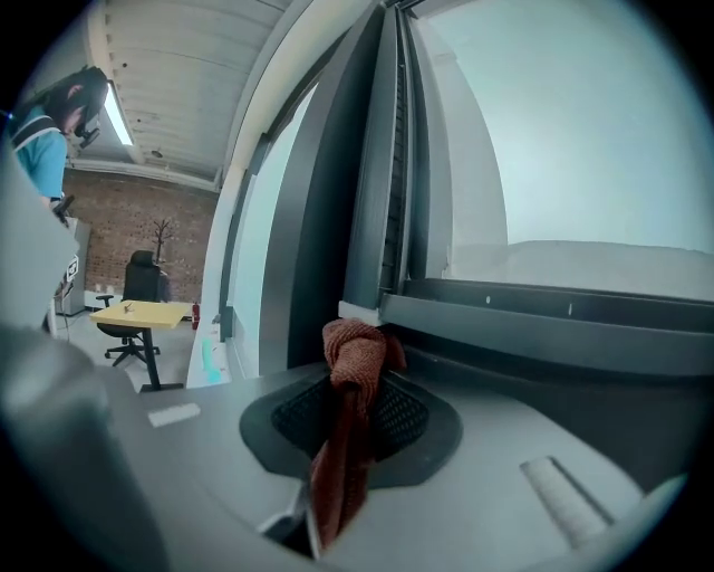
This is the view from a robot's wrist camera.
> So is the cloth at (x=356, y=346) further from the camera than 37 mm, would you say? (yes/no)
yes
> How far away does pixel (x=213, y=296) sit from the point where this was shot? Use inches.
about 74.5 in
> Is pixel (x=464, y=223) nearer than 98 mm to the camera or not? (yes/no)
no
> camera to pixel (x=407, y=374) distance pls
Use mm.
about 86 mm
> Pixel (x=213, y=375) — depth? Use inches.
about 31.7 in
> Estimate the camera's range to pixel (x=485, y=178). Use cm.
about 11.8 cm
